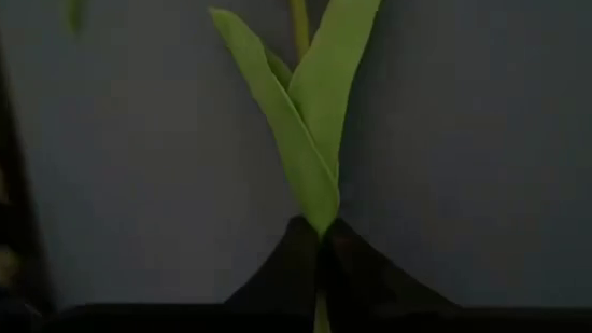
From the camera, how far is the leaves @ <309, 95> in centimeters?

About 10.9 cm from the camera.

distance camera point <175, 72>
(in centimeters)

13.9 cm or so.

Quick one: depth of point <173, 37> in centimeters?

Roughly 14.0 cm from the viewpoint.

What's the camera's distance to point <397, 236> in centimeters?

The camera is 11.1 cm from point <397, 236>.

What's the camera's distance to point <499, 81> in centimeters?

Maybe 10.7 cm.

